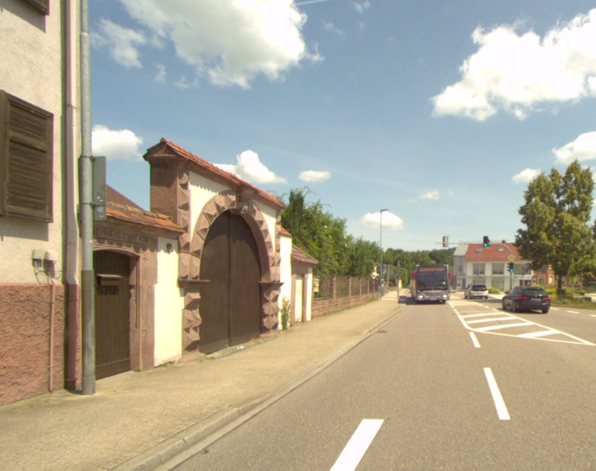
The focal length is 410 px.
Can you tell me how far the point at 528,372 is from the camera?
663 centimetres

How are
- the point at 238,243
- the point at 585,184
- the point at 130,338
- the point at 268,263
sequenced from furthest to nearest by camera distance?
the point at 585,184 > the point at 268,263 > the point at 238,243 > the point at 130,338

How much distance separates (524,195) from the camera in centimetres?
3141

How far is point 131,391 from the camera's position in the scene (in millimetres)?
7067

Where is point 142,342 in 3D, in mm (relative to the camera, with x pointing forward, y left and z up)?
(7883, 2539, -1879)

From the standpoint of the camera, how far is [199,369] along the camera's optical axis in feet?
29.4

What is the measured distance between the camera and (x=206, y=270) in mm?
10420

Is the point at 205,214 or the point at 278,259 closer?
the point at 205,214

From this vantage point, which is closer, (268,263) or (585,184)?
(268,263)

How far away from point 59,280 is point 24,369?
3.89 ft

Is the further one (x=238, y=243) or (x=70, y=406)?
(x=238, y=243)

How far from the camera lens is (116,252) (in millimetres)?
7519

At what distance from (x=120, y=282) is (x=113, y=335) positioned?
34.6 inches

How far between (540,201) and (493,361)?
1028 inches

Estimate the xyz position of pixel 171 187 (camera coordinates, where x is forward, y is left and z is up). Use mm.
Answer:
(8980, 2236, 851)

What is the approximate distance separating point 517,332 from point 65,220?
11.6 metres

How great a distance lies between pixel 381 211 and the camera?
37.7 meters

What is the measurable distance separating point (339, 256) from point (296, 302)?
7.60 meters

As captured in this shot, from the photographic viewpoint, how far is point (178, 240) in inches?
338

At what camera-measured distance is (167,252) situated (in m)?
8.55

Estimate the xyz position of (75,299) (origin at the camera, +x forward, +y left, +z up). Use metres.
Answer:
(6.03, 2.65, -0.85)

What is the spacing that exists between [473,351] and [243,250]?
6.77 m

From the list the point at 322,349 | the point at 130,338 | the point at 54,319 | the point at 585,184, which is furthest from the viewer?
the point at 585,184
